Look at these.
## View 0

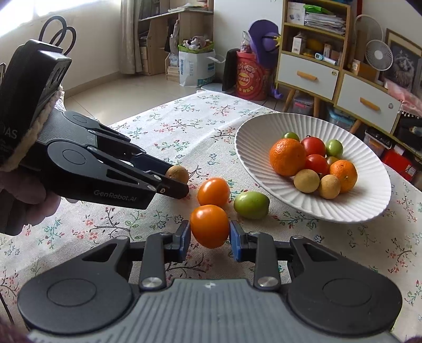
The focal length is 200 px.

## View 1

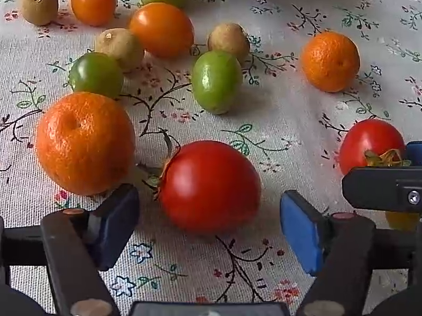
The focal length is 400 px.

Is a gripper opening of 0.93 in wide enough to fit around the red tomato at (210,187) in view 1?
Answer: No
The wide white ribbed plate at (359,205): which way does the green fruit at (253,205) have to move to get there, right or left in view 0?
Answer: right
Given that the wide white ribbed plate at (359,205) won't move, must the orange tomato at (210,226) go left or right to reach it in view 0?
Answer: right
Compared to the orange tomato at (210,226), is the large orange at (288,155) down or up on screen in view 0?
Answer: up
